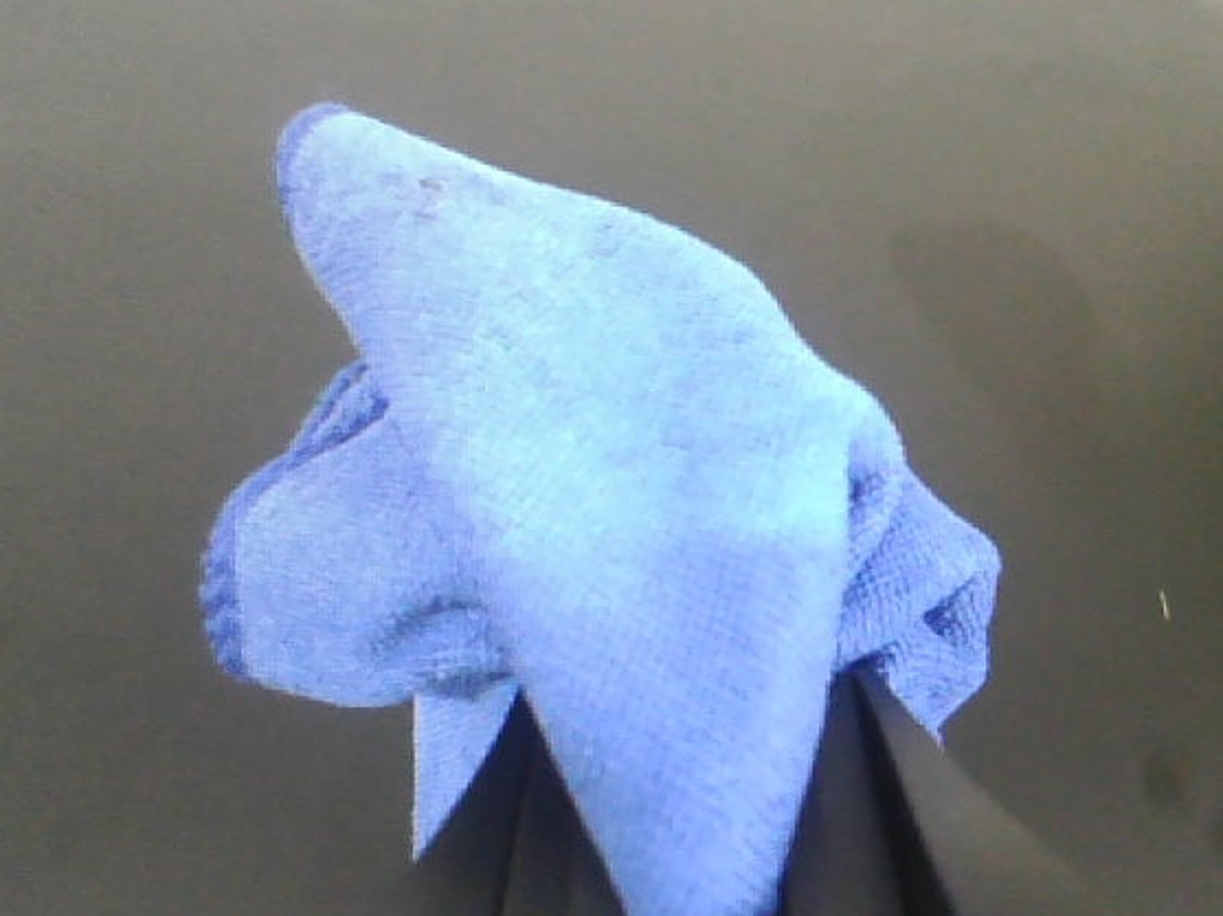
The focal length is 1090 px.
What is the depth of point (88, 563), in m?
0.354
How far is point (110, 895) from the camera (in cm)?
29.8
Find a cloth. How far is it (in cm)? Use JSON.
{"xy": [593, 519], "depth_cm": 10.5}
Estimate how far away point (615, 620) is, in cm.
9.9
